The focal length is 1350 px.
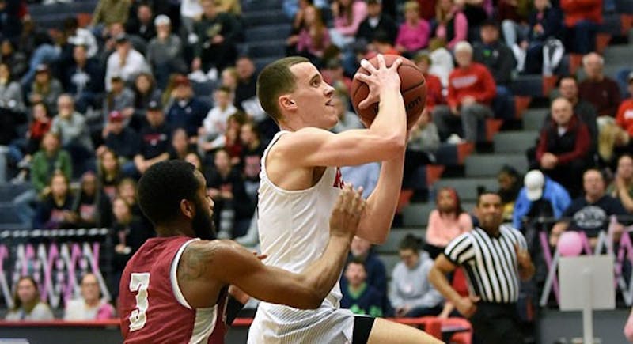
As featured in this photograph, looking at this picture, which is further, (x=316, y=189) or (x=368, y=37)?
(x=368, y=37)

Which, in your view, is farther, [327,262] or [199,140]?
[199,140]

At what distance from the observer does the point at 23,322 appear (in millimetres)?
10727

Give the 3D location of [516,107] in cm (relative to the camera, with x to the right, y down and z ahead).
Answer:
(232, -74, 1562)

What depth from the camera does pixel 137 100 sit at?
18219mm

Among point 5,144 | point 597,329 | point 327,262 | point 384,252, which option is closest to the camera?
point 327,262

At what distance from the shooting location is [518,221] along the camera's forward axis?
1326 cm

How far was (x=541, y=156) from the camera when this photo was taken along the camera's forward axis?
13945 mm

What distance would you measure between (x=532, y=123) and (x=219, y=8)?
5622mm

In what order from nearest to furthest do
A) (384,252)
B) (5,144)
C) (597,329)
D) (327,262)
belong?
(327,262), (597,329), (384,252), (5,144)

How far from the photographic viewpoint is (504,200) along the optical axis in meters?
13.9

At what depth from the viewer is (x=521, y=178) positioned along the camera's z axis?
14094mm

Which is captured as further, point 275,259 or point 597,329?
point 597,329

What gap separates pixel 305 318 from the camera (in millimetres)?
5934

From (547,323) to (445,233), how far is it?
1364 millimetres

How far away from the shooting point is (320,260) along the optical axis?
5199mm

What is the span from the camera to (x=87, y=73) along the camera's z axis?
19859 millimetres

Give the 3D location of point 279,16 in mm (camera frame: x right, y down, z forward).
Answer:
(-531, -2248, 19406)

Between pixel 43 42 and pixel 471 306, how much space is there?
12129 millimetres

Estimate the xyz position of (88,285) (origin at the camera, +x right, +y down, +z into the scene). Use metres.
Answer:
(-2.40, 1.20, 14.12)

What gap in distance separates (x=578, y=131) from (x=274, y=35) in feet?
21.3

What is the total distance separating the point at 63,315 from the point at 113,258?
0.88m

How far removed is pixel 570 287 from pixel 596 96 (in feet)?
15.3
